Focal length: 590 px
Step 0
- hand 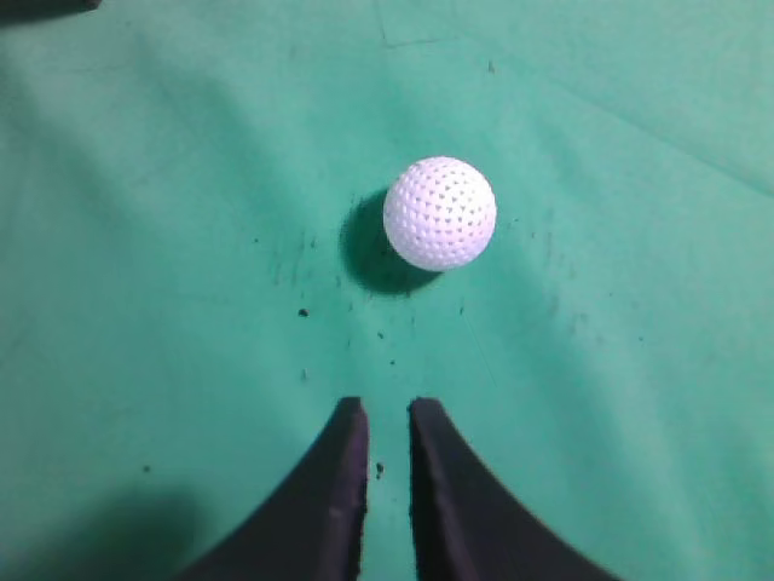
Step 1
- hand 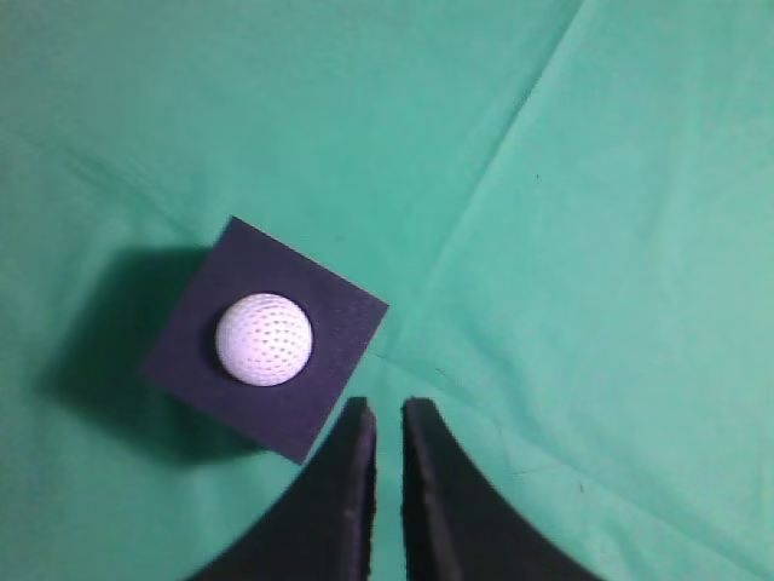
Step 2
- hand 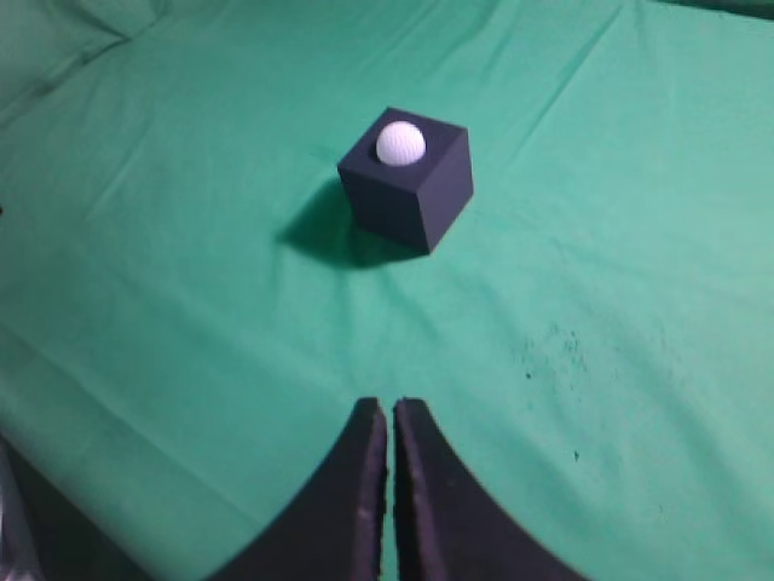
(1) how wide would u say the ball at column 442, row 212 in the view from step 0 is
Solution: My estimate is 4.1 cm.
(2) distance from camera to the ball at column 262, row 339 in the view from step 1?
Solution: Roughly 25.3 cm from the viewpoint.
